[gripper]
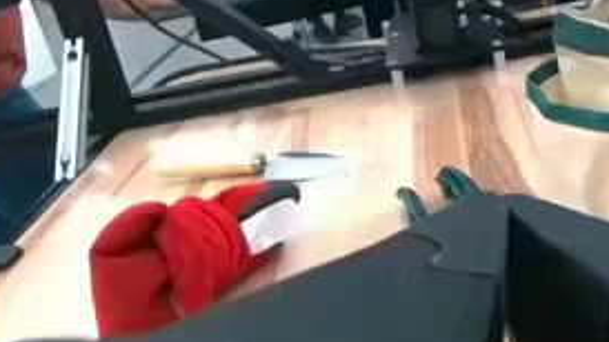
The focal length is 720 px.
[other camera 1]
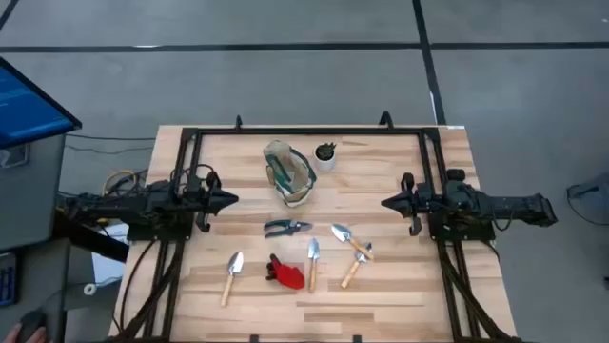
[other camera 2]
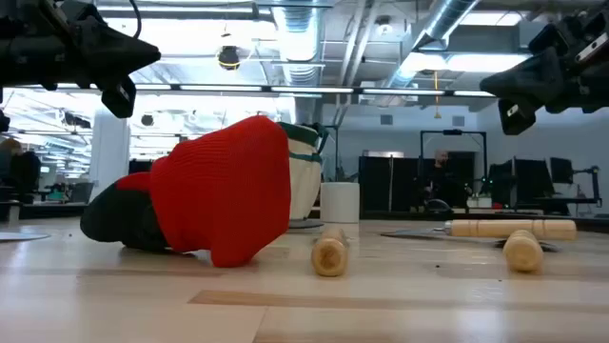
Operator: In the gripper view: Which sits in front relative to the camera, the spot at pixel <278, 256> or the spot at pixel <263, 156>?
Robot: spot at pixel <278, 256>
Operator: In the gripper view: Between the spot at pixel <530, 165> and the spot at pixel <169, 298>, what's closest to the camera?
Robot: spot at pixel <169, 298>
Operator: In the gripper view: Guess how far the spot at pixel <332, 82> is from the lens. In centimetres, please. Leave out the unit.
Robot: 76.9
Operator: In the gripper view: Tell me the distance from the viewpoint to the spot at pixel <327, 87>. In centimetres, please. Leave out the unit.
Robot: 77.1
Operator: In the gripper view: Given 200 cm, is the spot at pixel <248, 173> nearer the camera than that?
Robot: Yes
